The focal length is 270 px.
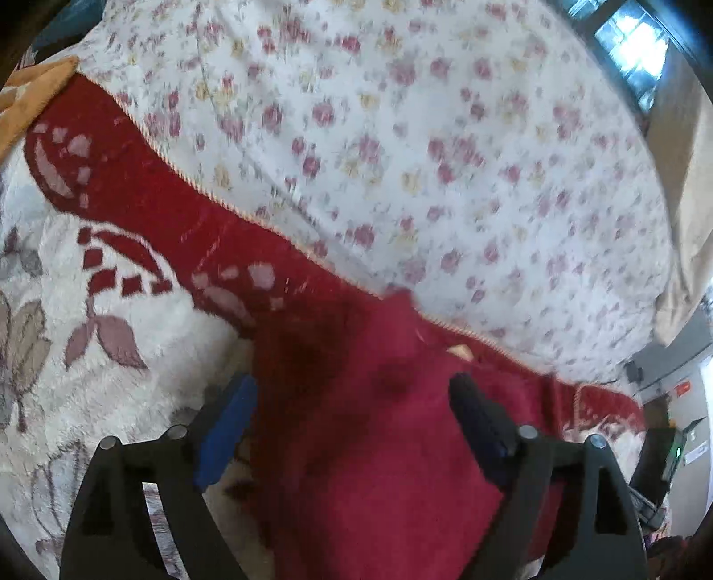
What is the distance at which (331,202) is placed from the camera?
279mm

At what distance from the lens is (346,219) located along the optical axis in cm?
28.9

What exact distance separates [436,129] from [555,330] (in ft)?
1.282

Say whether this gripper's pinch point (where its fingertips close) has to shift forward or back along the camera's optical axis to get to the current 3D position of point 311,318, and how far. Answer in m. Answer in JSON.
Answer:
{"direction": "forward", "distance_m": 0.112}

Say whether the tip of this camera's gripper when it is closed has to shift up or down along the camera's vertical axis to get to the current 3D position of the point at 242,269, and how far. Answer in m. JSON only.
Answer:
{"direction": "up", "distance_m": 0.062}

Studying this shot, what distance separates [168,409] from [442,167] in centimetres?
33.9

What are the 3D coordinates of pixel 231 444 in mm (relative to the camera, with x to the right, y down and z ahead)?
(-44, 53, 82)

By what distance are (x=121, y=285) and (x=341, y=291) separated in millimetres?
226

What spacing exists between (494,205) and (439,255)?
99 millimetres

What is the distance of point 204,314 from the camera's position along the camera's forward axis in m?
0.184

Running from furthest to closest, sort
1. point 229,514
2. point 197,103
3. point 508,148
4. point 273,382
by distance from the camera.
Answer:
1. point 508,148
2. point 197,103
3. point 273,382
4. point 229,514

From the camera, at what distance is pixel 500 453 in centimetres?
6.5

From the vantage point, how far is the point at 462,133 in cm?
26.1

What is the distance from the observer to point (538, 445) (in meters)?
0.061

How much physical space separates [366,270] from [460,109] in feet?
0.761

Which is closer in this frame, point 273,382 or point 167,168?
point 273,382

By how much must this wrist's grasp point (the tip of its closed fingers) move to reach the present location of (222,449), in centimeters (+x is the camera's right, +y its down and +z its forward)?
(-4.4, 1.7, -5.5)

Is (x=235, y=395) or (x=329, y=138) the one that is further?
(x=329, y=138)

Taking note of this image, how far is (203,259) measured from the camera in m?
0.226

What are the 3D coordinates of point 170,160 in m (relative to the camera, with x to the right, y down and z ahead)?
(-0.208, -0.159, 0.233)

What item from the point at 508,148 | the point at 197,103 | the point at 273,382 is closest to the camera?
the point at 273,382

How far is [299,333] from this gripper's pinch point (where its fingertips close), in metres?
0.089

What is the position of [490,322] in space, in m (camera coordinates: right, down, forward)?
(0.206, 0.035, 0.371)

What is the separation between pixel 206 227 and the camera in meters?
0.245

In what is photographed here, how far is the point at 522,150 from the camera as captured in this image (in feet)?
0.872

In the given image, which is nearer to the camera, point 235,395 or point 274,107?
point 235,395

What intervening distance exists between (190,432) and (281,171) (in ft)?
0.852
